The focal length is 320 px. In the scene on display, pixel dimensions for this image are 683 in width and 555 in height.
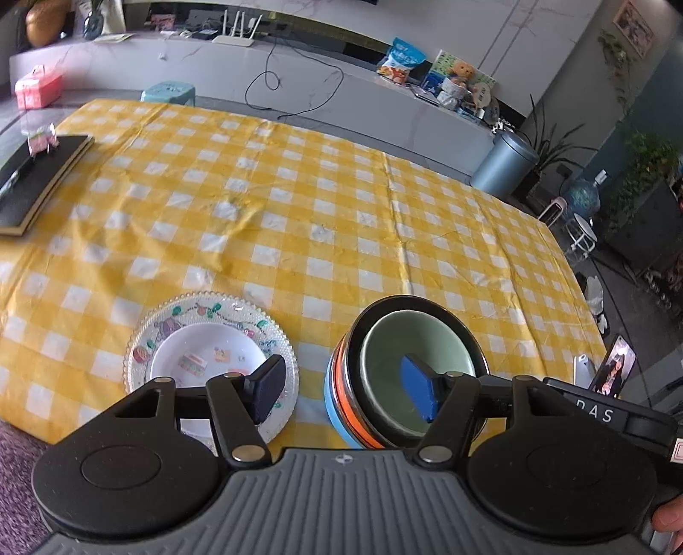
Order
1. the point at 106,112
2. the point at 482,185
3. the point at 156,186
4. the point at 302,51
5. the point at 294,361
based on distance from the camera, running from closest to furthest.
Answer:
the point at 294,361 < the point at 156,186 < the point at 106,112 < the point at 302,51 < the point at 482,185

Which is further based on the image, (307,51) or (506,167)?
(506,167)

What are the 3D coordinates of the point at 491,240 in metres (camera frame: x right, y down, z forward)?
(0.280, -0.085, 0.551)

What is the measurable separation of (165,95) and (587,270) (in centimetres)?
268.4

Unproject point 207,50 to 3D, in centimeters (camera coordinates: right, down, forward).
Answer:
(-64.0, -110.9, 110.5)

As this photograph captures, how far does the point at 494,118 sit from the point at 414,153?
593mm

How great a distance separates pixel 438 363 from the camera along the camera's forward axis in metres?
0.230

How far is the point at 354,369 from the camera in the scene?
0.200m

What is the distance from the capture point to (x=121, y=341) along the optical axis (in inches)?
9.12

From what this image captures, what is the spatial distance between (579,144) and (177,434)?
2.631 m

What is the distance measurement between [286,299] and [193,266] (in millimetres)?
105

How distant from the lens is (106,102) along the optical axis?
1.402ft

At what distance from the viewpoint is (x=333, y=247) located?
1.283 feet

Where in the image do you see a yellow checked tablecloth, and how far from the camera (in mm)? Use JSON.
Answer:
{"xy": [299, 205], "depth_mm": 417}

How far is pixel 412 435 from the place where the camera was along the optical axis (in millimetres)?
182

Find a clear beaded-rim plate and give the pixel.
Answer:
[184, 316]

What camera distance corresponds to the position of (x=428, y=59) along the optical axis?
1394 mm

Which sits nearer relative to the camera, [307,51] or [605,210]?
[307,51]

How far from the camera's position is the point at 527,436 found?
5.9 cm
